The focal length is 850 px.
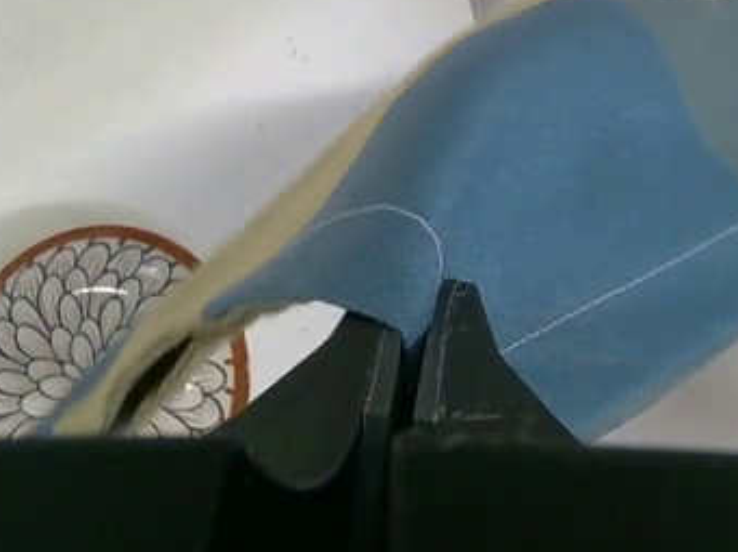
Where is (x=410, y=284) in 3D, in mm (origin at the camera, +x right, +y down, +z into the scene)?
(7, 1, 133)

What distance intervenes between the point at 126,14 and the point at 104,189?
0.132 metres

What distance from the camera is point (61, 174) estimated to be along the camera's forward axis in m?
0.580

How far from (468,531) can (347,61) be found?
788 millimetres

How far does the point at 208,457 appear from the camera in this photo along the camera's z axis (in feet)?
0.136

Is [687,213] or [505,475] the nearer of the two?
[505,475]

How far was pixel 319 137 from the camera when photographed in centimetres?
75.5

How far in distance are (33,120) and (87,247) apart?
9.1cm

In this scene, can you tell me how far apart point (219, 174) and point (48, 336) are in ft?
0.600

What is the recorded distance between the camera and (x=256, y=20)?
28.12 inches

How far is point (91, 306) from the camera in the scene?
23.09 inches

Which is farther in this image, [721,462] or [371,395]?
[371,395]

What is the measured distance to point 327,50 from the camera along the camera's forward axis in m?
0.774

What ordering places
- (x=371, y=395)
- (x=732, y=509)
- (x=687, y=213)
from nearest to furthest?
(x=732, y=509), (x=371, y=395), (x=687, y=213)

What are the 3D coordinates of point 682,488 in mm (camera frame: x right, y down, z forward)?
(12, 8, 33)

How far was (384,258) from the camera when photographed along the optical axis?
141 millimetres

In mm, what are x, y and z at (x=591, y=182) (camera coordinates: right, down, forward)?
(57, -24, 213)

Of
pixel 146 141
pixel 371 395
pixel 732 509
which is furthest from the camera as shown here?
pixel 146 141

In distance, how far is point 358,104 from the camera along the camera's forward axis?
796 mm

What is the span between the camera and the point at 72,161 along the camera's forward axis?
0.586 metres

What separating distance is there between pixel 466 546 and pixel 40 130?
0.590 m

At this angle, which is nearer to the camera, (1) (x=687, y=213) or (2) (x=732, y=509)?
(2) (x=732, y=509)

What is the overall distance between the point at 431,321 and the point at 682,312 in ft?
0.367
